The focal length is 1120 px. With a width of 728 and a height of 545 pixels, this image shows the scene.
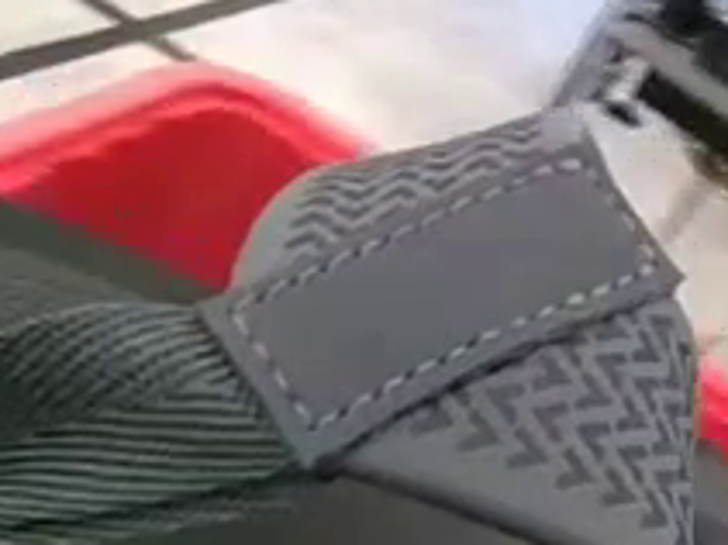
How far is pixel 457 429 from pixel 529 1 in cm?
402.3

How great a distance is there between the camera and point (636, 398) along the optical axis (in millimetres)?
93

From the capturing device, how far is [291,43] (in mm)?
3047

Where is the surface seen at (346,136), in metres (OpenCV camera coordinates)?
(-0.006, -0.069, 0.586)

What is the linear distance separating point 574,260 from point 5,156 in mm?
402

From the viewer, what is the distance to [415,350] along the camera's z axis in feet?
0.30

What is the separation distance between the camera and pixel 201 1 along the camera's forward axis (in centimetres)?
305.1

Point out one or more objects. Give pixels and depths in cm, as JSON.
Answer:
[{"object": "grey chevron-weave strap", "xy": [484, 343], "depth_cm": 9.3}]

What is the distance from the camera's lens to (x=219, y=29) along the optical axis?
2971 millimetres

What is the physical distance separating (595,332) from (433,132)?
2896 mm

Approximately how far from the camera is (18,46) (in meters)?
2.62

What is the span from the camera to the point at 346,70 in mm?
3042

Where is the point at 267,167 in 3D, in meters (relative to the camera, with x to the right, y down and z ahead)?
(-0.045, -0.051, 0.575)

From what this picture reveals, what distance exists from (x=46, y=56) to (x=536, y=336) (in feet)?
8.75

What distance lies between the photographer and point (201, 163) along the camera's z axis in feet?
1.88
